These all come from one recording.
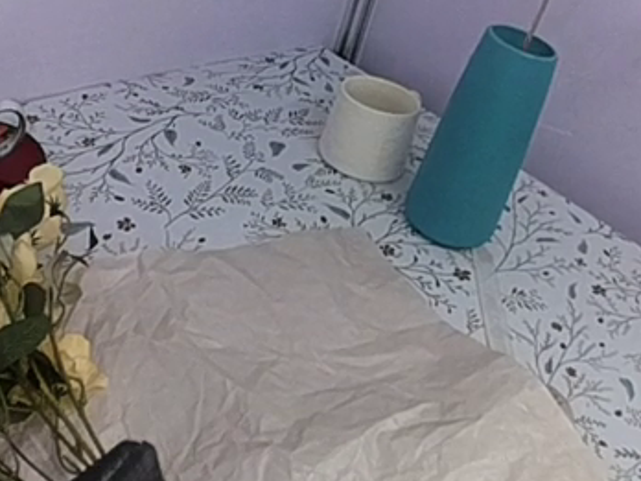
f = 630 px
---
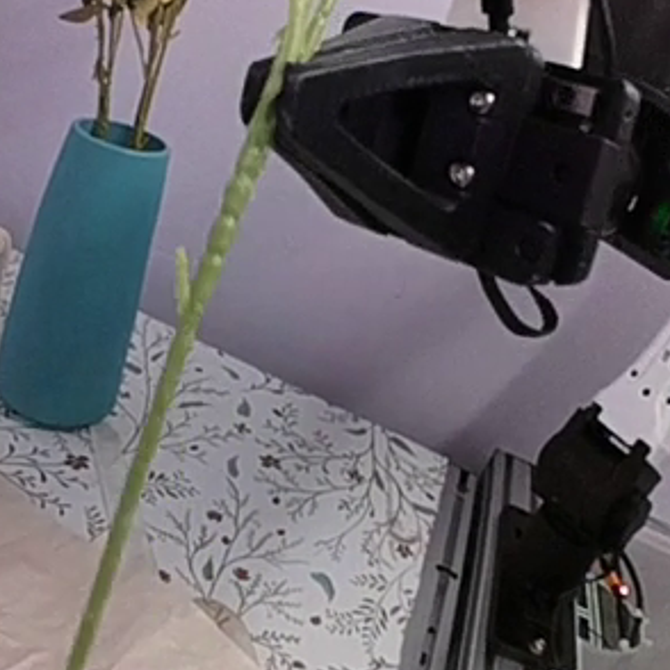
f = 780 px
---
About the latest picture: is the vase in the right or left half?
Left.
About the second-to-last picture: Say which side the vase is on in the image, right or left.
Right.
